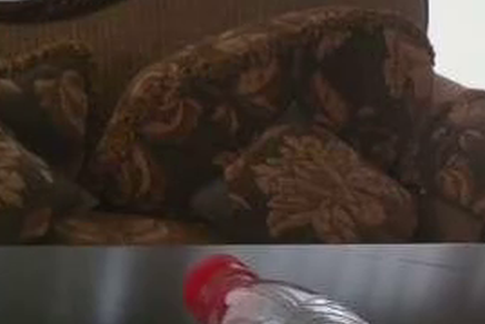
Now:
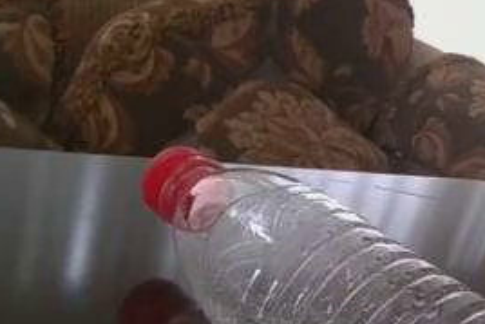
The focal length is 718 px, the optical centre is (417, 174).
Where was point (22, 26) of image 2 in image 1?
[57, 82]
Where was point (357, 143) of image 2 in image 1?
[381, 184]
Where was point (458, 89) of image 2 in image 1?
[480, 126]
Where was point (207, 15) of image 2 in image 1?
[232, 64]
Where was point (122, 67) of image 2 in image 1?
[152, 118]
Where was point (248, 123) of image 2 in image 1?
[275, 169]
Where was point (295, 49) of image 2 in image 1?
[319, 93]
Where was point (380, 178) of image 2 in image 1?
[405, 248]
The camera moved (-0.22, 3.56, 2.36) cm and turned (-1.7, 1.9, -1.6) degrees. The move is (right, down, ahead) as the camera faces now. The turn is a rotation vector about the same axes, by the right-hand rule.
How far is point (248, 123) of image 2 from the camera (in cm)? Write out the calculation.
Match in image 1: (275, 169)
Lens distortion: small
With the camera's turn undone = (275, 169) rotated by (1.7, -1.9, 1.6) degrees = (250, 143)
Shift in y = 143 - 123 = 20 px
Pixels from centre = 143 - 174 = -31 px
Depth = (focal length * move down - pixels from centre * move ahead) / shift = (718 * 3.56 - (-31) * 2.36) / 20 = (2556.08 - (-73.16)) / 20 = 2629.24 / 20 = 131.5 cm
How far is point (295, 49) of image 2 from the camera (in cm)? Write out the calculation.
Match in image 1: (319, 93)
Lens distortion: small
With the camera's turn undone = (319, 93) rotated by (1.7, -1.9, 1.6) degrees = (297, 68)
Shift in y = 68 - 49 = 19 px
Pixels from centre = 68 - 174 = -106 px
Depth = (focal length * move down - pixels from centre * move ahead) / shift = (718 * 3.56 - (-106) * 2.36) / 19 = (2556.08 - (-250.16)) / 19 = 2806.24 / 19 = 147.7 cm
